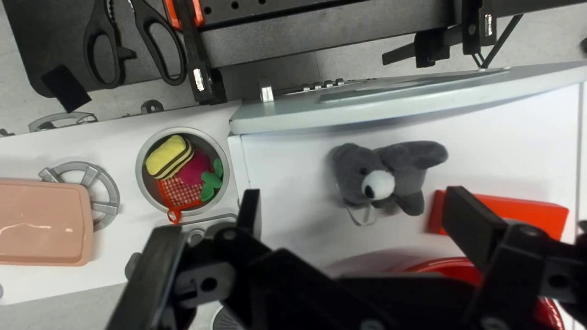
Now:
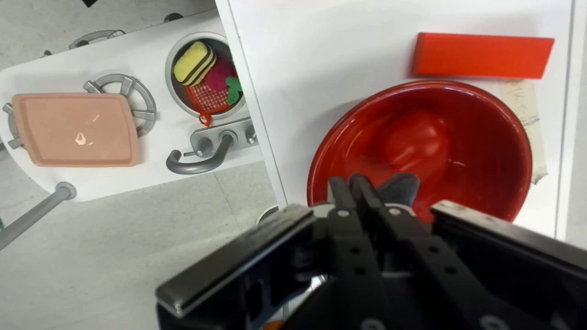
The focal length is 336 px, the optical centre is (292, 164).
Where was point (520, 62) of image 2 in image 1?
hidden
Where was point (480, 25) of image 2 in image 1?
[496, 187]
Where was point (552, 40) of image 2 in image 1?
[567, 210]
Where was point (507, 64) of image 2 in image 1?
hidden
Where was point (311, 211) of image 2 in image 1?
moved
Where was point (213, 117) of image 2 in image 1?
[182, 213]
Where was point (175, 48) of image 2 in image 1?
[151, 140]
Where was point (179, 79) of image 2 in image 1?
[151, 172]
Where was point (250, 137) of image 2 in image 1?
hidden
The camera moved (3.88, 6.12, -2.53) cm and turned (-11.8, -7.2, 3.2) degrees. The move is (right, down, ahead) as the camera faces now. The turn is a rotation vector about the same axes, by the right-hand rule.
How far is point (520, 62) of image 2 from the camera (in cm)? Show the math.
Match in image 1: hidden, so can't triangulate
Estimated depth: about 24.0 cm
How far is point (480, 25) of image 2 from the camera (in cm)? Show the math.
Match in image 1: (496, 187)
Lens distortion: small
Corrected for the turn = (496, 187) rotated by (11.8, 7.2, -3.2) degrees = (561, 102)
Parallax in x = 561 - 480 = 81 px
Pixels from centre = 561 - 292 = 269 px
Depth = (focal length * move right - pixels from centre * move ahead) / parallax = (336 * 3.88 - 269 * (-2.53)) / 81 = (1303.68 - (-680.57)) / 81 = 1984.25 / 81 = 24.5 cm
